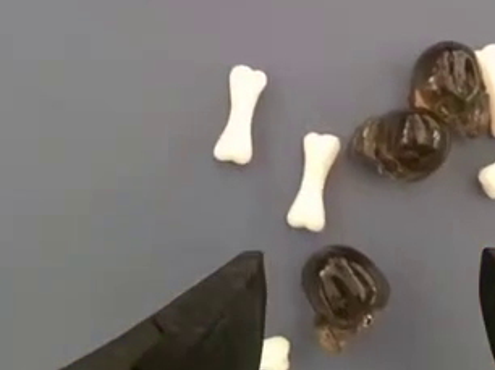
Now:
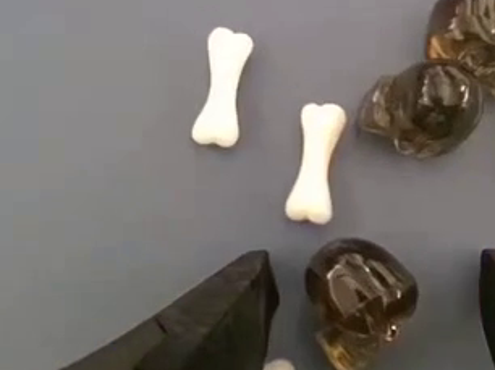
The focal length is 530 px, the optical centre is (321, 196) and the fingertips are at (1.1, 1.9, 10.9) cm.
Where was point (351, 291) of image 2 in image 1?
[337, 288]
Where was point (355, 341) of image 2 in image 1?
[338, 326]
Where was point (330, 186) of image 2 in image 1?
[325, 201]
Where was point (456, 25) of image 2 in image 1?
[435, 80]
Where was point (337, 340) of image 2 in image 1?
[324, 324]
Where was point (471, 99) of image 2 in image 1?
[441, 140]
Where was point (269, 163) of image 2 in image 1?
[275, 179]
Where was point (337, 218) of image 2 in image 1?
[328, 228]
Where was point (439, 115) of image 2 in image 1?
[414, 153]
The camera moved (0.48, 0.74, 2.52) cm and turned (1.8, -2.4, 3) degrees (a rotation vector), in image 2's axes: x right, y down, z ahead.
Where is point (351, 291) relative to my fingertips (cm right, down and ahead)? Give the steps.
Match in image 1: (337, 288)
Lens distortion: small
Without the rotation = (337, 288) rotated by (-1.8, 2.4, -3) degrees = (365, 304)
Shift in x = 365 − 351 = 14 px
Pixels from centre = 365 − 321 = 44 px
Depth = (focal length × move right − pixels from centre × move ahead) / shift = (530 × 0.48 − 44 × 2.52) / 14 = (254.4 − 110.88) / 14 = 143.52 / 14 = 10.3 cm
Right of the camera = (x − centre x) × depth / focal length = (351 − 321) × 10.3 / 530 = 0.6 cm
Down from the camera = (y − centre y) × depth / focal length = (291 − 196) × 10.3 / 530 = 1.8 cm
Offset = (right, down, depth) − fingertips = (0.6, 1.8, 10.3) − (1.1, 1.9, 10.9) = (-0.5, -0.1, -0.6) cm
Between the fingers? yes
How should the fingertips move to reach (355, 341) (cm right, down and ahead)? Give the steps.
Match in image 1: (338, 326)
Lens distortion: small, but there's too little parallax to triangulate reliably
Depth by eye ≈ 9.6 cm
Right of the camera = (x − centre x) × depth / focal length = (355 − 321) × 9.6 / 530 = 0.6 cm
Down from the camera = (y − centre y) × depth / focal length = (341 − 196) × 9.6 / 530 = 2.6 cm
Offset = (right, down, depth) − fingertips = (0.6, 2.6, 9.6) − (1.1, 1.9, 10.9) = (-0.5, 0.7, -1.3) cm
Between the fingers? yes
